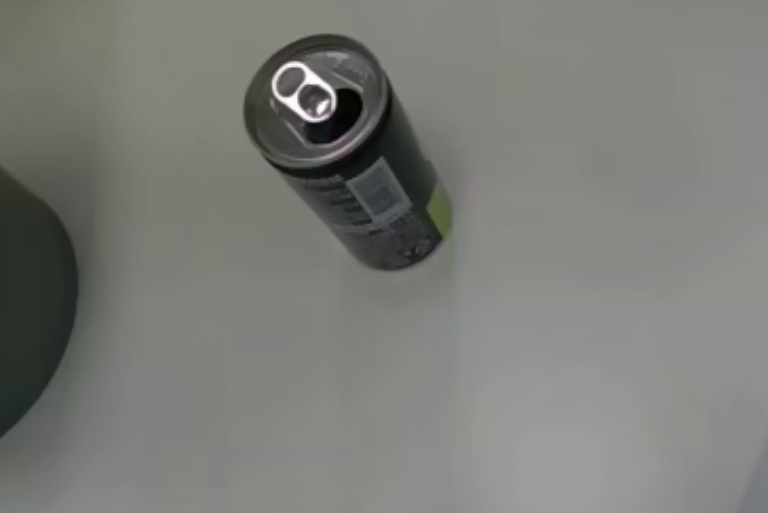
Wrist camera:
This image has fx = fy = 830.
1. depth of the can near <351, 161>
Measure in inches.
Roughly 11.2 in from the viewpoint.
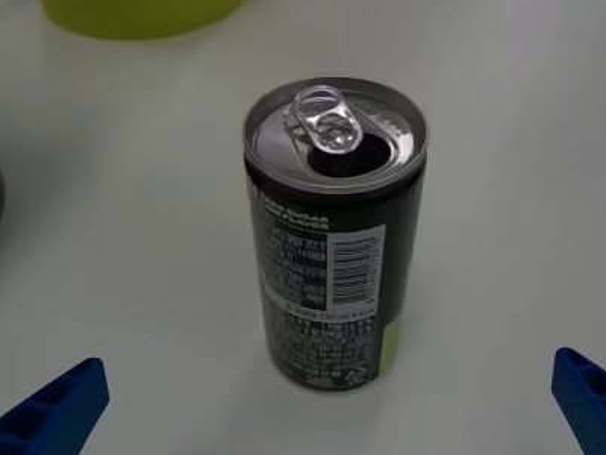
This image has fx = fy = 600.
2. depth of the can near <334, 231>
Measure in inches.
Roughly 6.3 in from the viewpoint.
